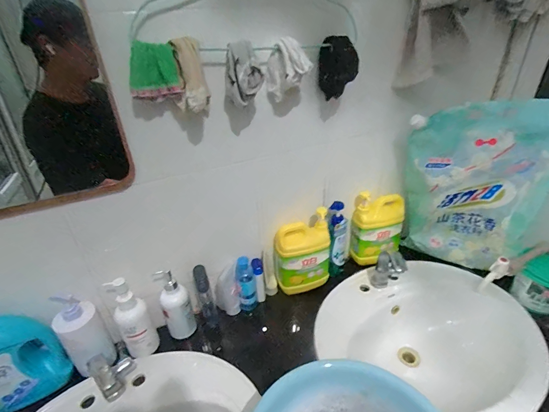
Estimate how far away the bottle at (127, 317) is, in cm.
71.6
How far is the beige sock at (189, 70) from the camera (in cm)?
54.5
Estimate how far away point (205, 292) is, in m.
0.77
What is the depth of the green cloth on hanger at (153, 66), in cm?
52.1
